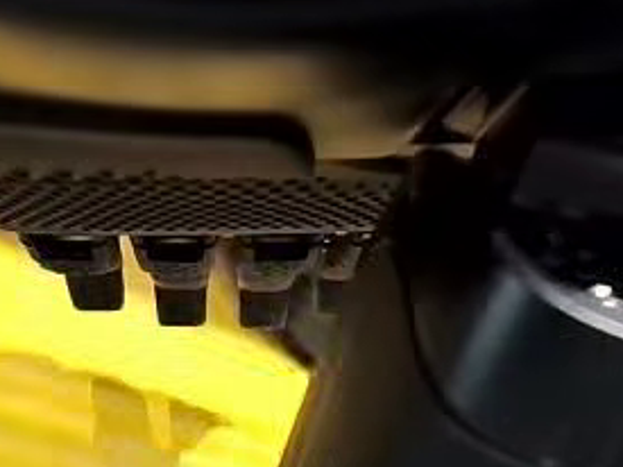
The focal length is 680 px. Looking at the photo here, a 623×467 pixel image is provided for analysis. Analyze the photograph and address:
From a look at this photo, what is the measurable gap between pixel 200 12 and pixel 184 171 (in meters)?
0.021

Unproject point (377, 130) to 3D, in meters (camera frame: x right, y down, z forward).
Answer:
(0.006, -0.009, 0.068)

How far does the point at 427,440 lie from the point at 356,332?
13 millimetres

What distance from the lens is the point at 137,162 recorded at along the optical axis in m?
0.070

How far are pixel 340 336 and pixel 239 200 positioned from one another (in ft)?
0.072

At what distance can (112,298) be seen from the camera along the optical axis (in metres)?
0.136

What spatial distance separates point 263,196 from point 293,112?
0.065 ft

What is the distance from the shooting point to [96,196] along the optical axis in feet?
0.264

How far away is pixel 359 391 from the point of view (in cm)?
6.5

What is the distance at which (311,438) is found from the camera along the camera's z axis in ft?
0.236

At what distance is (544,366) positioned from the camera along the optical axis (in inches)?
2.18

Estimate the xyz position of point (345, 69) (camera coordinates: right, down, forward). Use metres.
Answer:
(0.002, -0.013, 0.060)

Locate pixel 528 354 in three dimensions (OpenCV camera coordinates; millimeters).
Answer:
(17, 10, 56)

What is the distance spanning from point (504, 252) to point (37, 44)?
1.58 inches

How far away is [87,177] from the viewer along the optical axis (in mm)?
75

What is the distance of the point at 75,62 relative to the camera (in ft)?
0.186

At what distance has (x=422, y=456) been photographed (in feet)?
0.197
